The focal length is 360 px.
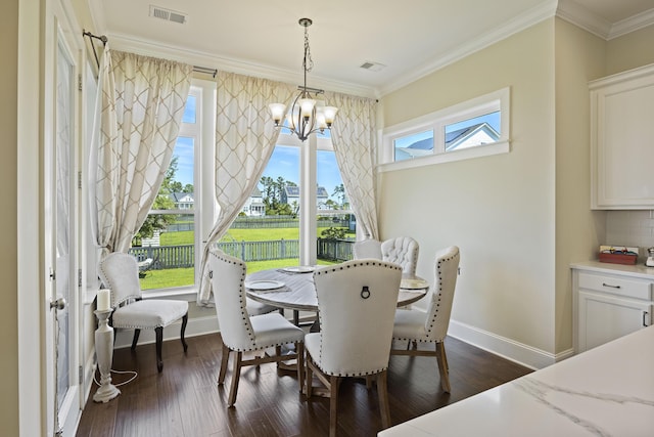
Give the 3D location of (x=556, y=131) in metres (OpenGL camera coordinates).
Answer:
(1.91, 0.72, -2.96)

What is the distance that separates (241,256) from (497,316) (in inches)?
112

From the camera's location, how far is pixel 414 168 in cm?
443

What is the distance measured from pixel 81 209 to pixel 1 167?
1451 millimetres

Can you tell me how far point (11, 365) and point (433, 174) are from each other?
3875 mm

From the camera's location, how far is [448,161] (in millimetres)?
3947

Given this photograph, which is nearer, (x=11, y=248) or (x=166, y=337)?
(x=11, y=248)

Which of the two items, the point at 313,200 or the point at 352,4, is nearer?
the point at 352,4

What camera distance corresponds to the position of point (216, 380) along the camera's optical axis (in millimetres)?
2869

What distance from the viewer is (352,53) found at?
3871 millimetres

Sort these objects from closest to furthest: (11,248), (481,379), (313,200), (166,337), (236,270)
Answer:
(11,248), (236,270), (481,379), (166,337), (313,200)

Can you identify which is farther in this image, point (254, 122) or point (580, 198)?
point (254, 122)

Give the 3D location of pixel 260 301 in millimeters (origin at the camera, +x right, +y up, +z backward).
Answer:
(-486, -601, -2584)

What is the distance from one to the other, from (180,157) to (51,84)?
7.57ft

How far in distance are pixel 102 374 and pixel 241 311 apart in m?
1.18

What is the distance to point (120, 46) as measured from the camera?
3506mm

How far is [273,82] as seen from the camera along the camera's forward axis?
13.8 feet

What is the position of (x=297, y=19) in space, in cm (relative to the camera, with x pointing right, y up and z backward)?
(-26, 177, -318)

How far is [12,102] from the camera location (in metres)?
1.22

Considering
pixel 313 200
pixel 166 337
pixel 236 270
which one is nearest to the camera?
pixel 236 270

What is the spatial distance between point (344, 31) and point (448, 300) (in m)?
2.60

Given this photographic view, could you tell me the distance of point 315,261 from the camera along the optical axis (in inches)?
186

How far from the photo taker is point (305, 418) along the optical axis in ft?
7.70
